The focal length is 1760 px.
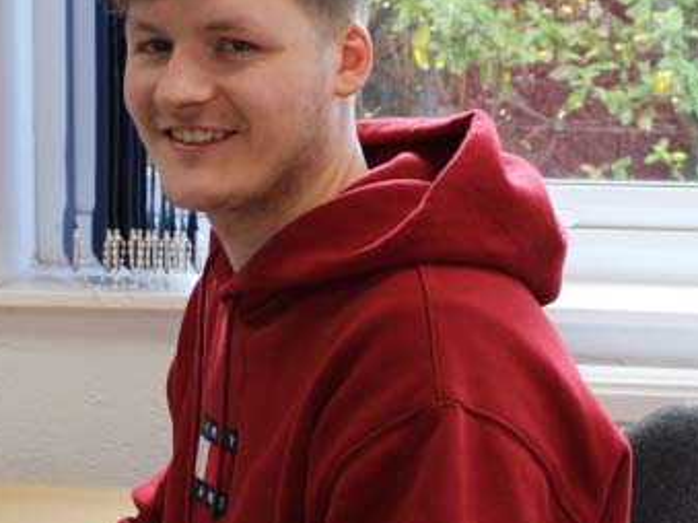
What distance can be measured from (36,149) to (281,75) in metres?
0.95

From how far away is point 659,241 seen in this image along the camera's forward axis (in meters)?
2.29

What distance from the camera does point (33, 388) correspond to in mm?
2143

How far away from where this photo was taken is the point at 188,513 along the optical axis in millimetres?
1369

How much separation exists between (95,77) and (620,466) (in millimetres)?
1096

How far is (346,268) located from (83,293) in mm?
946

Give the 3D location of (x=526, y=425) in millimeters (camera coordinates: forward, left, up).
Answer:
(1120, -112, -104)

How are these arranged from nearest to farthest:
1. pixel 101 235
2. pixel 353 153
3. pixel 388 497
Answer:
pixel 388 497, pixel 353 153, pixel 101 235

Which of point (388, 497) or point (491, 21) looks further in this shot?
point (491, 21)

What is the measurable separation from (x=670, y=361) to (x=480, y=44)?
488mm

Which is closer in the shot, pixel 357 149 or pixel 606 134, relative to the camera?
pixel 357 149

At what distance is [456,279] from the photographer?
1.19 metres

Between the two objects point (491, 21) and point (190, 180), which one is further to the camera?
point (491, 21)

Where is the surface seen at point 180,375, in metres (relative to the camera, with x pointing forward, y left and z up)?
(1.55, 0.15, -0.10)

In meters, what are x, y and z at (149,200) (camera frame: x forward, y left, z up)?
(2.11, 0.24, 0.07)

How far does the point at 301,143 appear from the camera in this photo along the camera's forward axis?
4.26 ft

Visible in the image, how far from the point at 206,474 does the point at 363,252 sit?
0.82 feet

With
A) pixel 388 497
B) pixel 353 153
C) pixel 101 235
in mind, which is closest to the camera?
pixel 388 497

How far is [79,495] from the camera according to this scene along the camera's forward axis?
1.98 meters

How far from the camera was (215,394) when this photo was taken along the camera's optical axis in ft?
4.47

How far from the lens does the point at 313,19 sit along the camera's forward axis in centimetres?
129

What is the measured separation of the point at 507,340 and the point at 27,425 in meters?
1.12

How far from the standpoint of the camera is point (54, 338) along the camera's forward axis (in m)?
2.13
